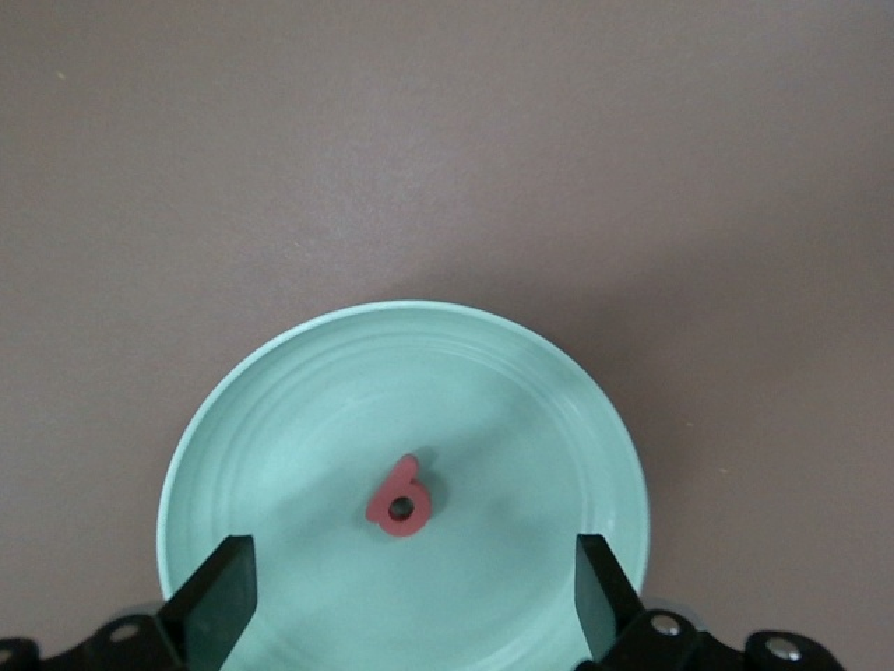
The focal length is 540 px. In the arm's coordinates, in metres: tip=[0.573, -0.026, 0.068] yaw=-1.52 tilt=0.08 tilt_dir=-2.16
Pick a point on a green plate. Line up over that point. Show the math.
Green plate: at (523, 446)
Going straight down, the gripper lands at: (417, 467)
Offset right in the picture ≈ 0.046 m
Offset up in the picture ≈ 0.007 m
Picture right, in the arm's axes = (cos(yaw), sin(yaw)) = (cos(-1.52), sin(-1.52)) = (0.051, -0.999)
Picture up, in the arm's axes = (-sin(yaw), cos(yaw)) = (0.999, 0.051)
Move = offset right × picture right + offset up × picture up = 0.046 × (0.051, -0.999) + 0.007 × (0.999, 0.051) = (0.009, -0.046) m
Target = tip + move = (0.573, -0.026) + (0.009, -0.046) = (0.582, -0.072) m
Distance to move = √(0.009² + (-0.046)²) = 0.047 m
Lined up before the move (within 0.02 m)? 0.047 ≥ 0.02, so no
